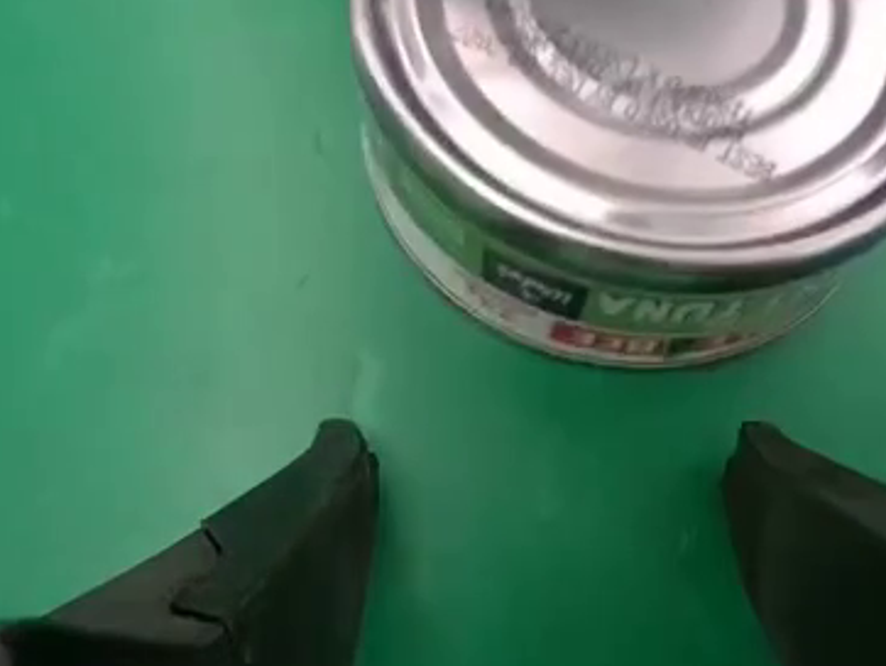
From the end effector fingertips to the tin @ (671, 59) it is 5.5 centimeters.
